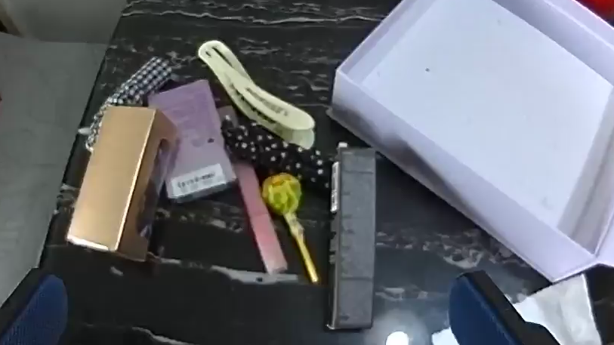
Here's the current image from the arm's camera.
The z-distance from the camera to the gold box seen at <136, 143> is 30 cm.
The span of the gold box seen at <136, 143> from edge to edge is 5 cm.
